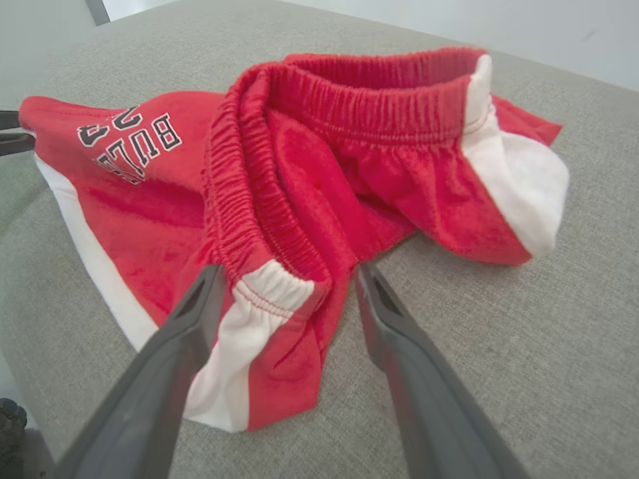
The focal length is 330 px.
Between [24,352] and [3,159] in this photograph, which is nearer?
[24,352]

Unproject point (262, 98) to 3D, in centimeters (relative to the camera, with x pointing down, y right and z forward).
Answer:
(-5.5, -2.2, 13.1)

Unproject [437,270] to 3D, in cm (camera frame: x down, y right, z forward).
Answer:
(1.4, 5.4, 15.1)

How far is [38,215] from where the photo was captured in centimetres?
20.3

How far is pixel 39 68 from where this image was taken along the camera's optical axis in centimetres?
34.7

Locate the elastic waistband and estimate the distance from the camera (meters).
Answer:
(273,292), 0.105 meters

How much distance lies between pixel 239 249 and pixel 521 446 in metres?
0.12

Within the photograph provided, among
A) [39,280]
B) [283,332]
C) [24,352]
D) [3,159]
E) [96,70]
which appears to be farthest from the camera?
[96,70]

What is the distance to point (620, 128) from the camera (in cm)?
22.1

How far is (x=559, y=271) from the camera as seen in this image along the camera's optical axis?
0.15 m

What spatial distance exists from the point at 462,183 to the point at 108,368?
168 mm

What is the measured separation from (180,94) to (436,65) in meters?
0.14

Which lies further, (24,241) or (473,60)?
(24,241)

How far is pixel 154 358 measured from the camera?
70 mm

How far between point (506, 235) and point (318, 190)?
70 mm

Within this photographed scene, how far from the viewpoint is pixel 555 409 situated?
11.5cm

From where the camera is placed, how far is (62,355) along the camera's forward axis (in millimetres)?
147

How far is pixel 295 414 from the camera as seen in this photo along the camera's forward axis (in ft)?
0.39
